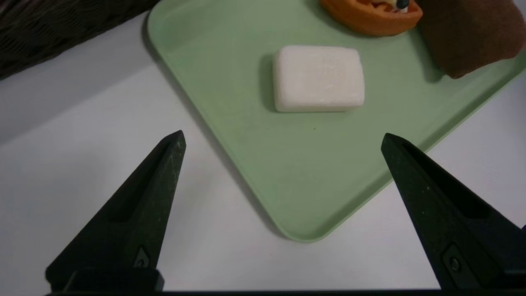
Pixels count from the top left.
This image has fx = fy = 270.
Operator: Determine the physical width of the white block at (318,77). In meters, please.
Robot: 0.063 m.
